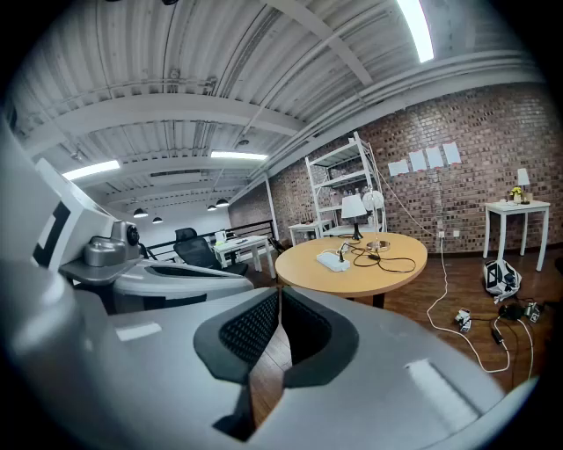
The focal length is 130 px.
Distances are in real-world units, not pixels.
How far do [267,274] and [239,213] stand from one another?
3.603 meters

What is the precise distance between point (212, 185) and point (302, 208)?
331.2 centimetres

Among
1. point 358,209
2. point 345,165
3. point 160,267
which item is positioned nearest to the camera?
point 160,267

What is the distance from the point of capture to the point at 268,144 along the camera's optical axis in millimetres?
3164

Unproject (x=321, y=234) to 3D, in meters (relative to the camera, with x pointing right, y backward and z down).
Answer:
(0.715, -2.271, 0.203)

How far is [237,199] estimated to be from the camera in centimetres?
543.2

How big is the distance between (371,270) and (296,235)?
3039 mm

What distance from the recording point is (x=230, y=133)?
2.350 meters

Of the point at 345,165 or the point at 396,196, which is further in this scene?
the point at 345,165

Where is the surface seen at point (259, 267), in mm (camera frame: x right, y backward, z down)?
(-430, -2623, 924)

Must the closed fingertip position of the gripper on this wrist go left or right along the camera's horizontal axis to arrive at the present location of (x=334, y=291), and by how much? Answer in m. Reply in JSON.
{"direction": "right", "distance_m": 0.206}

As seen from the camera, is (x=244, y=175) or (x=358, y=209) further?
(x=244, y=175)

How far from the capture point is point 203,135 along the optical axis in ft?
7.091

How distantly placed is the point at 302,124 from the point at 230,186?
3.569 m

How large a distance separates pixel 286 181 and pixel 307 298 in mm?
3710

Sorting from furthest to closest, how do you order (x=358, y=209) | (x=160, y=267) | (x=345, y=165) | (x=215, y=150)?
1. (x=345, y=165)
2. (x=215, y=150)
3. (x=358, y=209)
4. (x=160, y=267)

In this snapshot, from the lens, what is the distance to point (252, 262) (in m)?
3.306

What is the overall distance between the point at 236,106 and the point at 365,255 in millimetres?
2398

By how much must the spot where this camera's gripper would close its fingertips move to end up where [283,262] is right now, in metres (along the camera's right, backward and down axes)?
(0.025, -0.751, 0.210)

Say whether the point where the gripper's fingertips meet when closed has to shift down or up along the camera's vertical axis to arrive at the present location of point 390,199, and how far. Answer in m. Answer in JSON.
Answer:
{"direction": "up", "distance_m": 0.429}

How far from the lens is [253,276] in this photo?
245.4 cm

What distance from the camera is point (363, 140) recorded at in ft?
6.237

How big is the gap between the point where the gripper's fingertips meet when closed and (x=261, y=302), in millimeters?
24

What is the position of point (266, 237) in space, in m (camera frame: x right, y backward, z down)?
(-0.229, -2.026, 0.232)

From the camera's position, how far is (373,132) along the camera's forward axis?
1.732 meters

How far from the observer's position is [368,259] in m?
0.608
